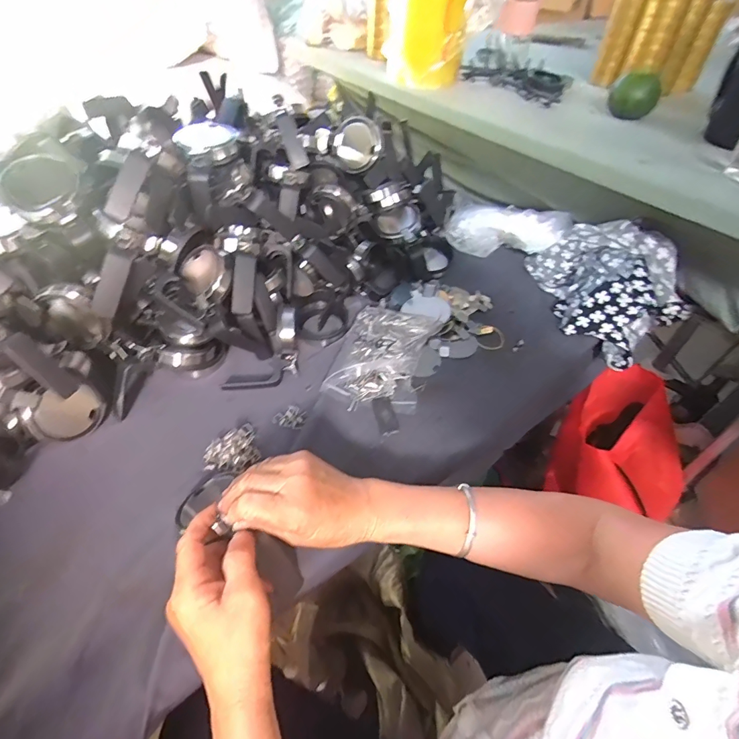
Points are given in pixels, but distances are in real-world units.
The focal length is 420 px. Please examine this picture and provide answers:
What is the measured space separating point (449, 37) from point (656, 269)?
20.25 inches

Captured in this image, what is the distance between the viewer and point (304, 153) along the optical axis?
55.4 centimetres

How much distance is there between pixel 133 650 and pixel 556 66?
63.48 inches

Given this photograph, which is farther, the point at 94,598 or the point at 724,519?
the point at 724,519

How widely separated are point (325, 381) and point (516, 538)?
0.269 metres

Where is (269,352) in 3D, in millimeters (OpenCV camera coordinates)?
(-129, -22, 539)

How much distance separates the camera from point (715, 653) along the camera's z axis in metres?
0.251

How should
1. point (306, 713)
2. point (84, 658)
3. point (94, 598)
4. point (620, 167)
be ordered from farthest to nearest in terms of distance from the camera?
1. point (620, 167)
2. point (306, 713)
3. point (94, 598)
4. point (84, 658)

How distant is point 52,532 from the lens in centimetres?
39.4

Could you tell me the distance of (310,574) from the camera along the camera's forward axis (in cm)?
50.4

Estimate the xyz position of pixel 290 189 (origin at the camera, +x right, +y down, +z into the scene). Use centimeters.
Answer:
(-9.9, -22.7, 52.7)

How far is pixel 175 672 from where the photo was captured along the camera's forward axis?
0.329 meters

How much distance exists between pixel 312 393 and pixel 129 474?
0.210 metres

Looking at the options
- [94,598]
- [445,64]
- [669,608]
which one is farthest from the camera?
[445,64]

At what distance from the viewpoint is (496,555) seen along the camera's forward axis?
365mm

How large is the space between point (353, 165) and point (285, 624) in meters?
0.678

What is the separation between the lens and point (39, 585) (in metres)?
0.360

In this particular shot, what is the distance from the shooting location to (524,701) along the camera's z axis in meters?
0.353

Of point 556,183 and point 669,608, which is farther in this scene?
point 556,183

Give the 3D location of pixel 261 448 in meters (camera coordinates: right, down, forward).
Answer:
(-0.117, 0.086, 0.451)

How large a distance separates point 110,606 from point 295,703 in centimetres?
20.7

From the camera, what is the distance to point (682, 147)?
579 millimetres
